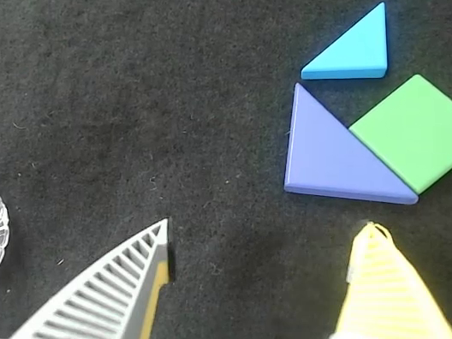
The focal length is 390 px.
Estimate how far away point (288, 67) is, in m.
0.18
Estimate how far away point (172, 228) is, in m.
0.16
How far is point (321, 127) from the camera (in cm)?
15.3
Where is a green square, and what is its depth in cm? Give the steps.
Position in the image: (418, 131)
Edge pixels: (387, 165), (450, 98)
Size in pixels = sqrt((450 - 387)**2 + (165 - 98)**2) = 92 px
True size ~ 3.5 cm
Distance = focal length * true size / size in pixels = 390 * 3.5 / 92 = 14.8 cm
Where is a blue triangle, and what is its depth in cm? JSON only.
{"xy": [357, 56], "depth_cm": 16.2}
